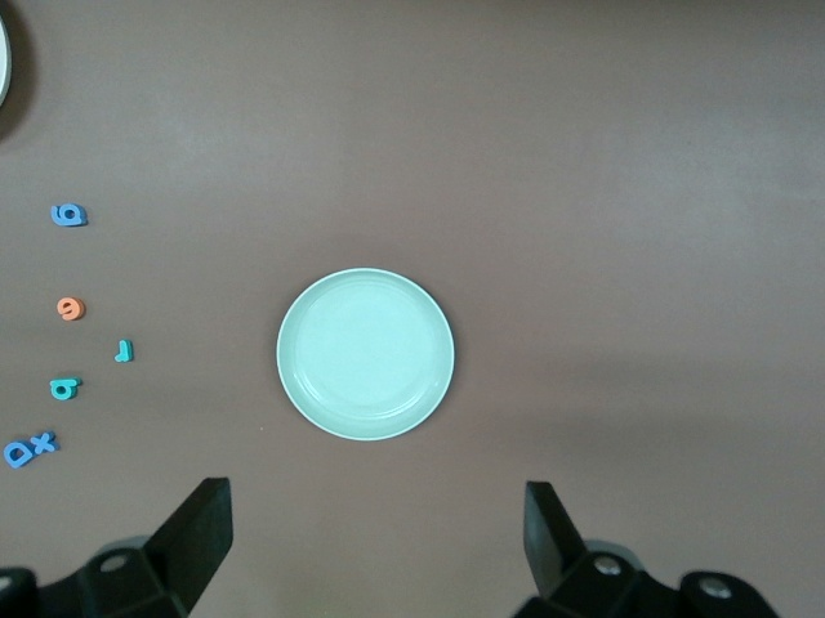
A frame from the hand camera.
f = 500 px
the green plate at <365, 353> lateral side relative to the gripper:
left
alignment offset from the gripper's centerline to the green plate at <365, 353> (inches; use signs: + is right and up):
(-1.7, -1.5)
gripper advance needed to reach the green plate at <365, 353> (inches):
16.3
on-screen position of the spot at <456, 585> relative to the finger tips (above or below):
below
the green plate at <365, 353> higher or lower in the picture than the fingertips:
higher
